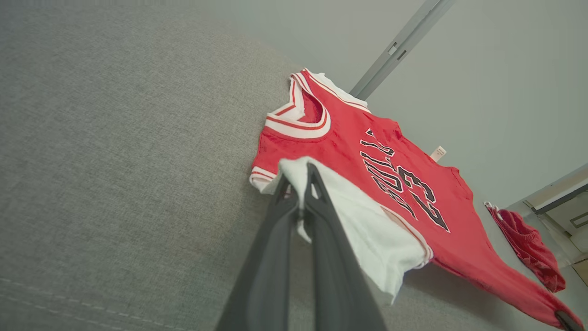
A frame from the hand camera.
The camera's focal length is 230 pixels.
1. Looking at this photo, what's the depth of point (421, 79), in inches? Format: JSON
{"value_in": 26.5}
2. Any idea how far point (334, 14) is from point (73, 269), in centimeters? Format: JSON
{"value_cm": 69.5}
